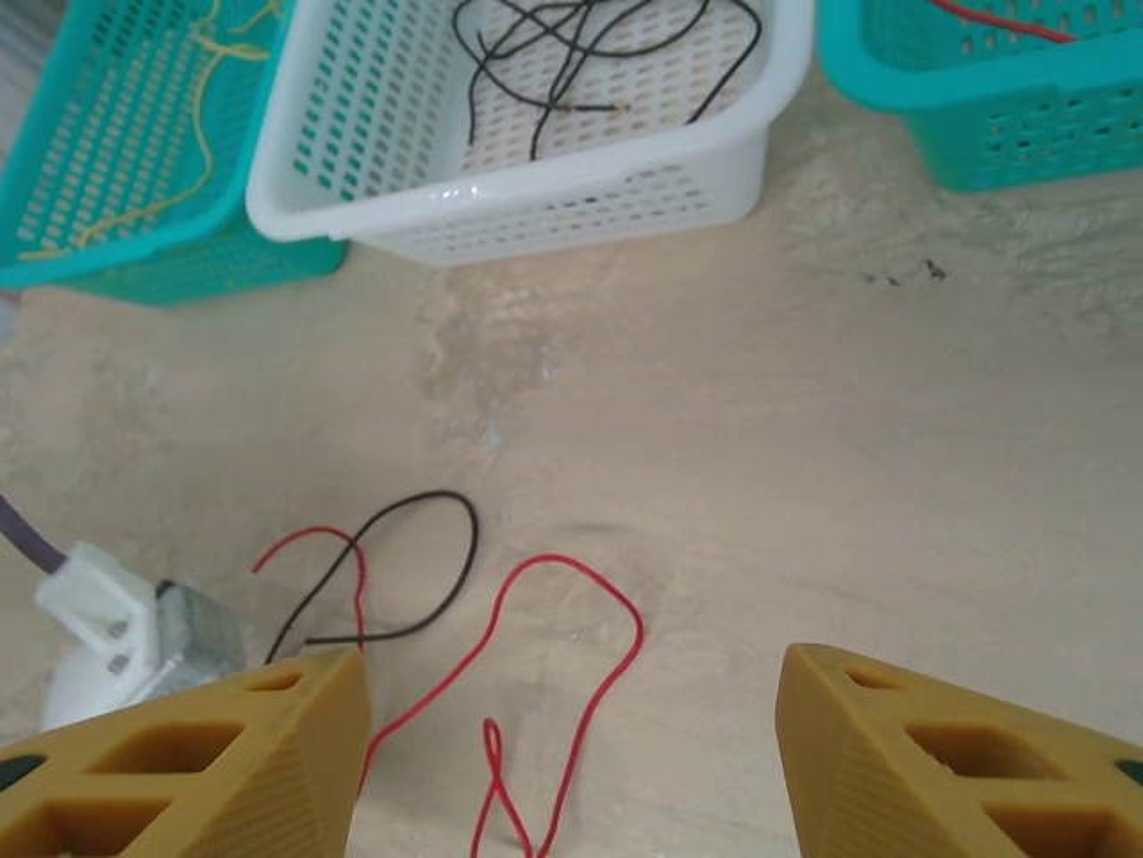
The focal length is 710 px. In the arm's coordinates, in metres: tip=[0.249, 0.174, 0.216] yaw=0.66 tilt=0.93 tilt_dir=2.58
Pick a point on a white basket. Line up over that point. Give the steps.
White basket: pixel (367, 159)
Going straight down, the gripper lands at: (804, 700)
Error right in the image: about -0.191 m
Error up in the image: about 0.279 m
Image right, in the arm's axes = (cos(yaw), sin(yaw)) = (cos(0.66), sin(0.66)) = (0.790, 0.613)
Image up, in the arm's axes = (-sin(yaw), cos(yaw)) = (-0.613, 0.790)
Move = error right * image right + error up * image up = -0.191 * (0.790, 0.613) + 0.279 * (-0.613, 0.790) = (-0.322, 0.103) m
Goal = tip + move = (0.249, 0.174) + (-0.322, 0.103) = (-0.073, 0.277) m
Distance to move = sqrt((-0.322)^2 + 0.103^2) = 0.338 m
Lined up before the move (within 0.02 m)? 0.338 >= 0.02, so no
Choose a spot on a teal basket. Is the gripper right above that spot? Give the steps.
Teal basket: pixel (1065, 124)
Going straight down, the gripper lands at: (804, 700)
Error right in the image: about 0.114 m
Error up in the image: about 0.176 m
Image right, in the arm's axes = (cos(yaw), sin(yaw)) = (cos(0.66), sin(0.66)) = (0.790, 0.613)
Image up, in the arm's axes = (-sin(yaw), cos(yaw)) = (-0.613, 0.790)
Move = error right * image right + error up * image up = 0.114 * (0.790, 0.613) + 0.176 * (-0.613, 0.790) = (-0.018, 0.209) m
Goal = tip + move = (0.249, 0.174) + (-0.018, 0.209) = (0.231, 0.383) m
Distance to move = sqrt((-0.018)^2 + 0.209^2) = 0.210 m
Lined up (within 0.02 m)? 0.210 >= 0.02, so no
